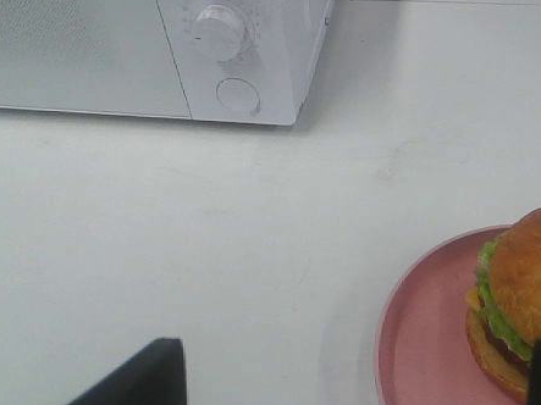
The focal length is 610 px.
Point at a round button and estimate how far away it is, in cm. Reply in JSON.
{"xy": [238, 95], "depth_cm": 50.9}
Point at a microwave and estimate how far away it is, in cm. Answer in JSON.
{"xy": [205, 37], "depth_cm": 45.1}
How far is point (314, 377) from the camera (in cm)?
38.1
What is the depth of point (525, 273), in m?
0.312
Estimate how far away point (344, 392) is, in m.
0.374
